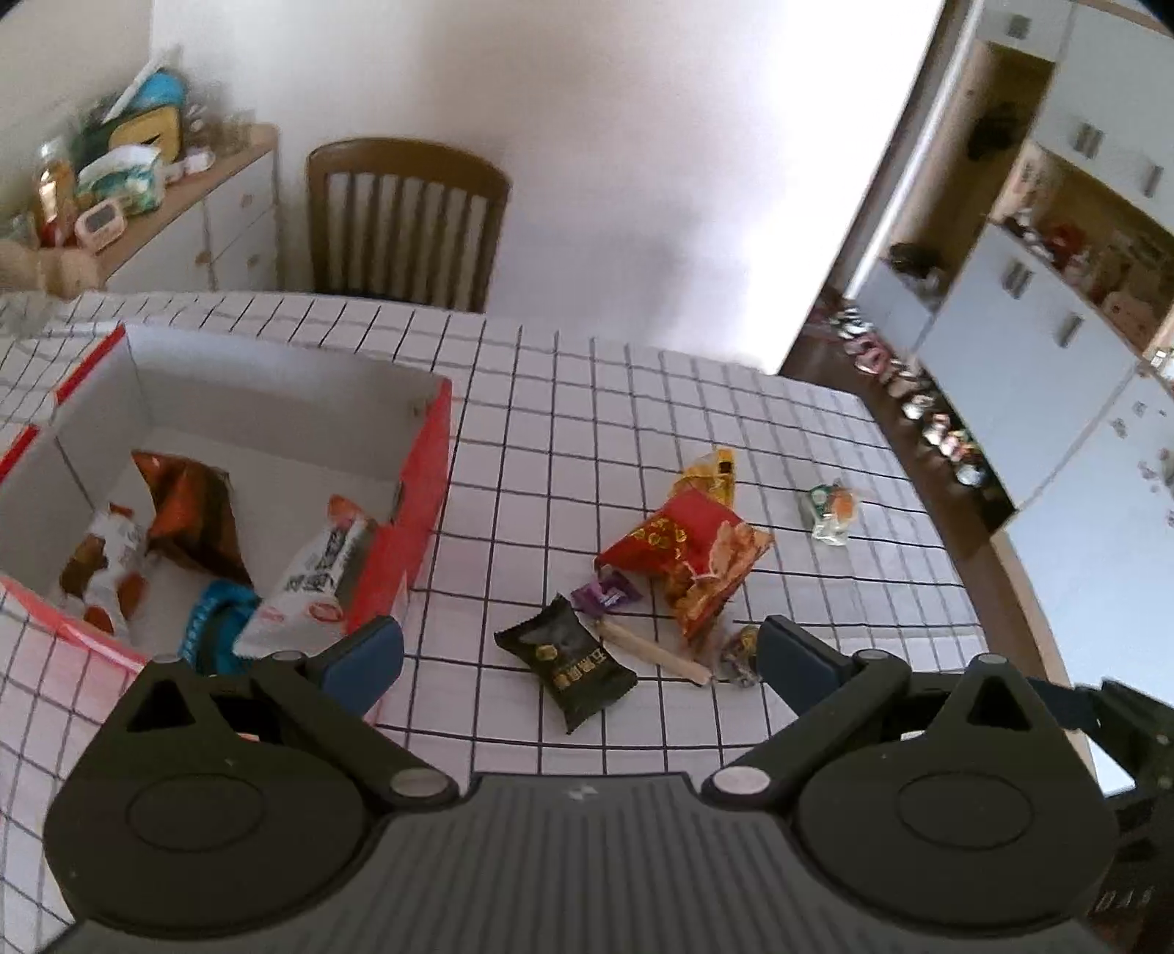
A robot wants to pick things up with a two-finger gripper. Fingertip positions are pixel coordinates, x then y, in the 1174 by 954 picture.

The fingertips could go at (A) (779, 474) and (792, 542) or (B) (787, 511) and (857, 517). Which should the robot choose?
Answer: B

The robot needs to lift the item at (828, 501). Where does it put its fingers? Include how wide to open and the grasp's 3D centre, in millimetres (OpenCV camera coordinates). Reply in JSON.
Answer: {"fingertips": [[810, 484], [843, 553]], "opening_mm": 76, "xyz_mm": [216, 24, 451]}

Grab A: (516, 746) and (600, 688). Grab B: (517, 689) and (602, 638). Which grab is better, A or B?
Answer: B

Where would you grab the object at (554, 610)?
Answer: [[508, 704], [611, 630]]

